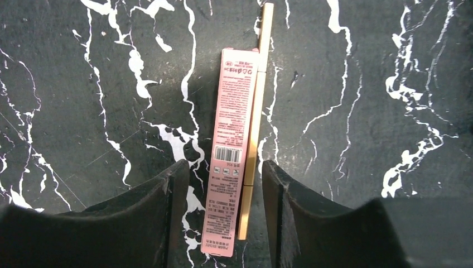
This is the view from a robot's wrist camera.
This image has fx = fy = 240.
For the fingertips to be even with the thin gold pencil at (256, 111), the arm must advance 0.028 meters.
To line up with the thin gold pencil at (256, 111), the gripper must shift right.
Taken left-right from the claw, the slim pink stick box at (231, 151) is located 0.005 meters right.
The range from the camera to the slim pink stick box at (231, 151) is 0.144 meters.
